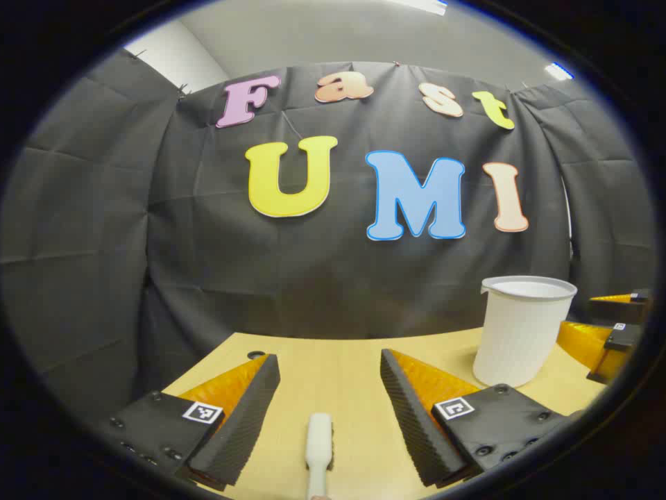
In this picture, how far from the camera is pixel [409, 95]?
Its depth is about 49.9 centimeters.
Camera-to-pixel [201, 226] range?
52.2 centimeters or so.
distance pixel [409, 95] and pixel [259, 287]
Roughly 77.5 centimeters in a straight line.
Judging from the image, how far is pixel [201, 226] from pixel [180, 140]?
Somewhere around 38.7 centimeters.
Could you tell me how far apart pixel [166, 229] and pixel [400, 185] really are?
About 67.6 centimeters apart.
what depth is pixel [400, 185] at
It's 49.2 centimeters away.
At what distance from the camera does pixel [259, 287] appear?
Pixel [259, 287] sits about 51.6 centimeters away.
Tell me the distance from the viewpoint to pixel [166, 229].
It's about 53.4 centimeters away.
